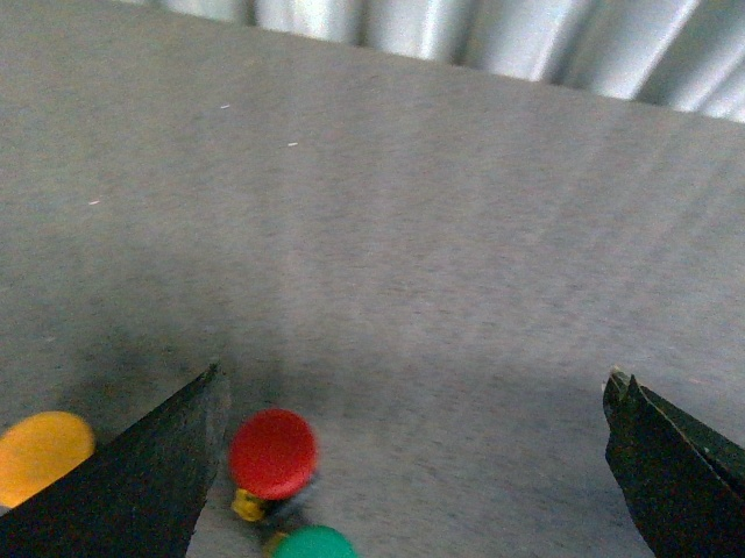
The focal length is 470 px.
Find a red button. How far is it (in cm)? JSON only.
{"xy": [271, 452], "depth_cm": 19.5}
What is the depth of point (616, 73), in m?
0.549
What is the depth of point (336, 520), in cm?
24.5
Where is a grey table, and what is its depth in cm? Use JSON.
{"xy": [408, 234], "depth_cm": 38.3}
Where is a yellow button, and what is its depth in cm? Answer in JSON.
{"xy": [43, 452], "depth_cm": 18.6}
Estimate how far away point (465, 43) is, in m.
0.568
